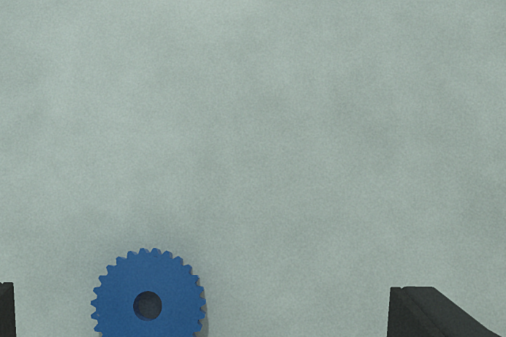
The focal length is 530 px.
what depth is the gear at
0.178 m
Q: how far are the fingertips from the surface at (x=280, y=82)?
0.111 m
The gear: left or right of the hand?
Left
